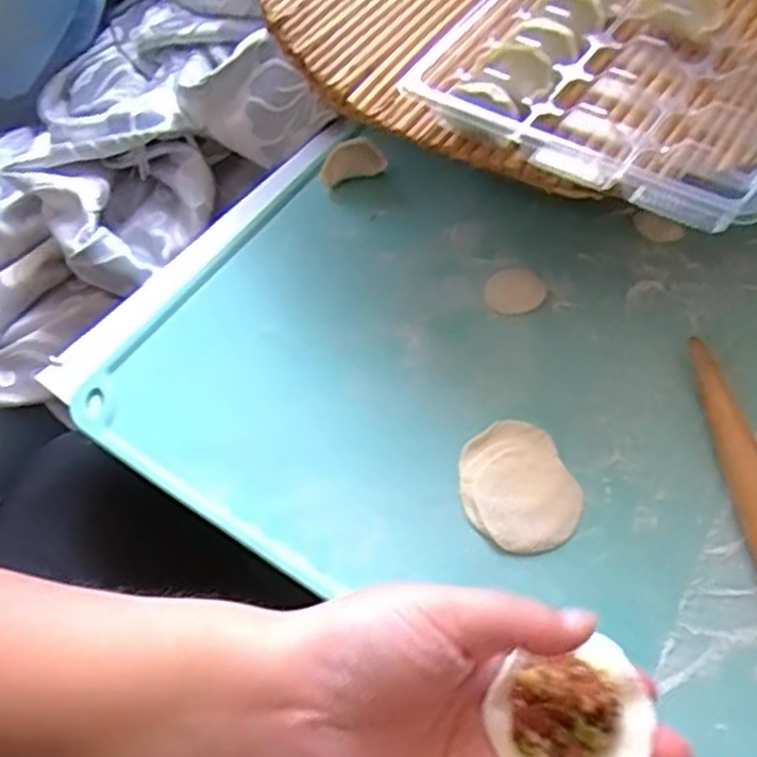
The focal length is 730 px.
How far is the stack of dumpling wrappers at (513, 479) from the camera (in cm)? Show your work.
Endpoints: (520, 420), (520, 554)
True span ≈ 7.9 cm
Span in pixels = 554 − 420 = 134 px
Distance from the camera = focal length × true span ÷ span in pixels = 730 × 7.9 ÷ 134 = 43.0 cm
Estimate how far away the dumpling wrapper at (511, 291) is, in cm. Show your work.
Endpoints: (483, 291), (547, 291)
True span ≈ 4.4 cm
Span in pixels = 547 − 483 = 64 px
Distance from the camera = focal length × true span ÷ span in pixels = 730 × 4.4 ÷ 64 = 50.2 cm
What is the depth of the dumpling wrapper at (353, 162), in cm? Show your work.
Endpoints: (319, 178), (385, 158)
True span ≈ 5.5 cm
Span in pixels = √((385 − 319)² + (178 − 158)²) = 69 px
Distance from the camera = focal length × true span ÷ span in pixels = 730 × 5.5 ÷ 69 = 58.2 cm
